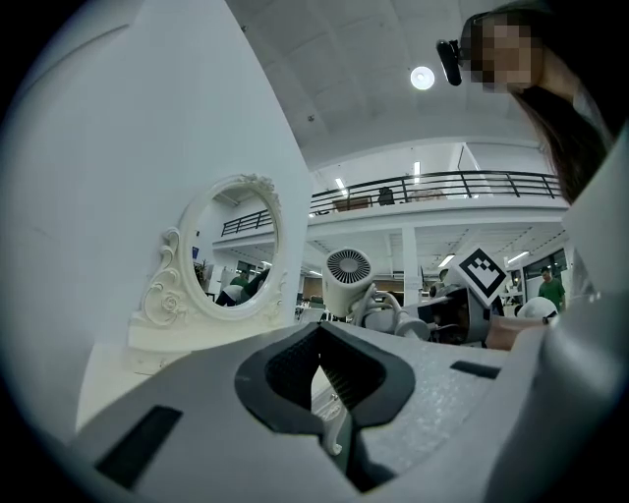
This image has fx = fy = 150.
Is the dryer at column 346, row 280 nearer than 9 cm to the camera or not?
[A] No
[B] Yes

A

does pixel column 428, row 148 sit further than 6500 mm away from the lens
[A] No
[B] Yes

A

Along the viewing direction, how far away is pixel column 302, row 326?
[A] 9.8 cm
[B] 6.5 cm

A

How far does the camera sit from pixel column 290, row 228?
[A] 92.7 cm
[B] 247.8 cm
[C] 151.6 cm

A

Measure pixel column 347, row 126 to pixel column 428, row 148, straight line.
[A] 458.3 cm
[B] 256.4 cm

B

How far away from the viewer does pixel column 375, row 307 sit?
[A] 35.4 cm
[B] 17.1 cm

B

